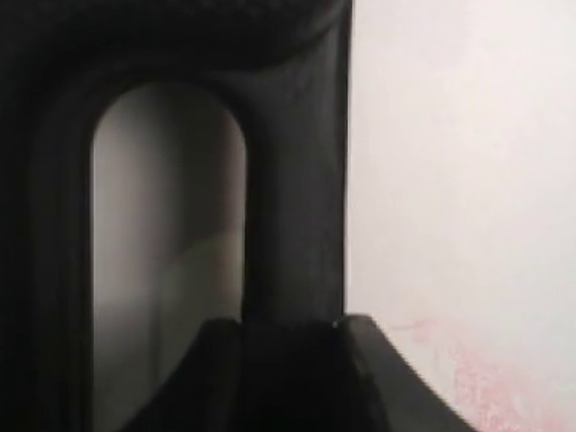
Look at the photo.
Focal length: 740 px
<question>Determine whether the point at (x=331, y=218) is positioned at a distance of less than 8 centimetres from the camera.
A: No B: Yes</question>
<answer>A</answer>
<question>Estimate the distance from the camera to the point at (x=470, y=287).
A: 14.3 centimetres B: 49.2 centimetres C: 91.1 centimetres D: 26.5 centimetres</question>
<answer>A</answer>
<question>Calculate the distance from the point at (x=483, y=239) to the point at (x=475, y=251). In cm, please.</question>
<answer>0.3 centimetres.</answer>
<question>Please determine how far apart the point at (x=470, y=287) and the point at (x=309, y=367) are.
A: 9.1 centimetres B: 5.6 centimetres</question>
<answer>B</answer>
